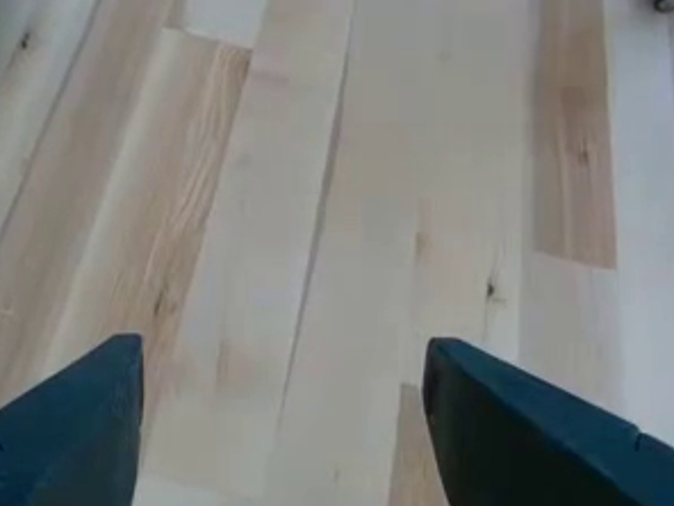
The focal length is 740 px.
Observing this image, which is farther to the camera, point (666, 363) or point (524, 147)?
point (524, 147)

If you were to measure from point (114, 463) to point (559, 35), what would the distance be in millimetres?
379

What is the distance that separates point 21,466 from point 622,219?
335 millimetres

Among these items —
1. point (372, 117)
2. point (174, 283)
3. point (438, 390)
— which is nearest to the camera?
point (438, 390)

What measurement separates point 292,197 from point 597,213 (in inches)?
5.59

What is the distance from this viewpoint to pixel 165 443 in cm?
25.6

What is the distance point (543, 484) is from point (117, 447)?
4.8 centimetres

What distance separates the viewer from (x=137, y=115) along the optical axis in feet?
1.039

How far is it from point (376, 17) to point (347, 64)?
0.039 metres

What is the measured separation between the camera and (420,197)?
335mm

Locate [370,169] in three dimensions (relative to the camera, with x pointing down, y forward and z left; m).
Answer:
(-0.037, 0.335, -0.013)

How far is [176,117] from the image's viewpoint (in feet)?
1.056

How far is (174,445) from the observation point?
256 mm

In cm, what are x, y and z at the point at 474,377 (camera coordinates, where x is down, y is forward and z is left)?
(1.5, 9.3, -1.6)

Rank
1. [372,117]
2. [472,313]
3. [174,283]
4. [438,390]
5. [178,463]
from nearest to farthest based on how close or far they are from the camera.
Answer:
[438,390] < [178,463] < [174,283] < [472,313] < [372,117]

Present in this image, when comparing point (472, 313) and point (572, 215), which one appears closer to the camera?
point (472, 313)

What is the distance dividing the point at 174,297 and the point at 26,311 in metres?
0.056

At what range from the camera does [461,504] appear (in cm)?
9.8

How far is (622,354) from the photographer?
0.324 meters

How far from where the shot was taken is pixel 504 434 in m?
0.086

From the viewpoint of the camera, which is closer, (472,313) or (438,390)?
(438,390)

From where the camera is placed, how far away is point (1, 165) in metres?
0.288

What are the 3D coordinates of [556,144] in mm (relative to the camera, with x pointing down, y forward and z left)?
(-51, 370, -102)
